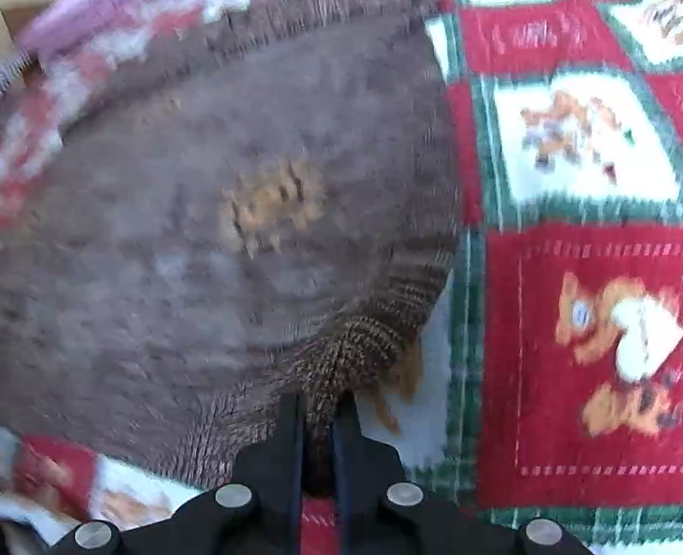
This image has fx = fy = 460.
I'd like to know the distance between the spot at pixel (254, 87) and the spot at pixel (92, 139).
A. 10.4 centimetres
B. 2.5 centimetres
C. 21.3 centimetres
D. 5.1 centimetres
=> C
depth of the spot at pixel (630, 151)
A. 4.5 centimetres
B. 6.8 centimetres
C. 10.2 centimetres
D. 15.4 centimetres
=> D
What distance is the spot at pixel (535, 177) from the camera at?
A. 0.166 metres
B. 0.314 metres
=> A
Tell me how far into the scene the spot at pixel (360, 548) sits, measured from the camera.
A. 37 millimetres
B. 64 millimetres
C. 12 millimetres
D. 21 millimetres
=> B
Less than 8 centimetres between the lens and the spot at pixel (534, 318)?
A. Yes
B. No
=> B
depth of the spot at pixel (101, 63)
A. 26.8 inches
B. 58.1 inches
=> A
